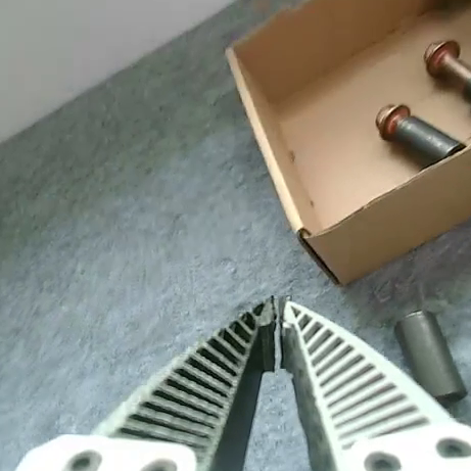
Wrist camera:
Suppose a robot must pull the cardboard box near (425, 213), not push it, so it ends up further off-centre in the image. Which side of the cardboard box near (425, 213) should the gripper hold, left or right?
right

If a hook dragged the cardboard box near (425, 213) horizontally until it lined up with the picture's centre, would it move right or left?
left

